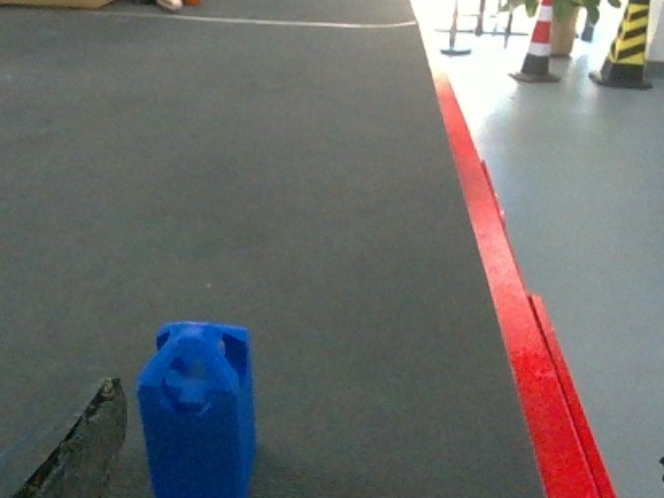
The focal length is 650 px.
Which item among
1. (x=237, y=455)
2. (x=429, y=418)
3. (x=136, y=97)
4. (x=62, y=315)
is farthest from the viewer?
(x=136, y=97)

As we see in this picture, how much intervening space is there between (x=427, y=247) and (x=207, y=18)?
3.370 feet

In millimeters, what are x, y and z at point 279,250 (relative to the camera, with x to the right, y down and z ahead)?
(-45, 1, 553)

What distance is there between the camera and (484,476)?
1.149 ft

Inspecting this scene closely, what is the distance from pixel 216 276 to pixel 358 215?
16.6cm

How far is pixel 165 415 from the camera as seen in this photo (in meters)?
0.292

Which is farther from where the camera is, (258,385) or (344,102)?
(344,102)

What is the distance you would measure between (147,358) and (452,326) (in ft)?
0.694

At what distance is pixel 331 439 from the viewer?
36.9cm

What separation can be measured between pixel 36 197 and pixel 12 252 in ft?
0.373

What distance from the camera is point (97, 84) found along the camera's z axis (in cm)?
95.6

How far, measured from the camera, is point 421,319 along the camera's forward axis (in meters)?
0.472

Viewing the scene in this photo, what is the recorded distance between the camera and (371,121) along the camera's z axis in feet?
2.841

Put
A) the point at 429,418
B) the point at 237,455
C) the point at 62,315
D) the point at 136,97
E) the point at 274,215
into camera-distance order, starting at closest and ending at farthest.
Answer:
the point at 237,455, the point at 429,418, the point at 62,315, the point at 274,215, the point at 136,97

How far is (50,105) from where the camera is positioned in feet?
2.854

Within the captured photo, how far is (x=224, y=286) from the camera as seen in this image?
0.503 metres

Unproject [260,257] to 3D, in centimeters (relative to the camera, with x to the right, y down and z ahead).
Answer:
(-6.0, 0.6, 54.3)

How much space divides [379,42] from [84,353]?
98.3 cm

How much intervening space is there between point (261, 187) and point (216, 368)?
40.0 cm

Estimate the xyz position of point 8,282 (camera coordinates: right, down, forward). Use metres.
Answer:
(-0.250, 0.026, 0.496)

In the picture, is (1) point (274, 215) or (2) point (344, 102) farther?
(2) point (344, 102)

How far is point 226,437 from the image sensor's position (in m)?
0.298

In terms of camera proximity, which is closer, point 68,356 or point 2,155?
point 68,356
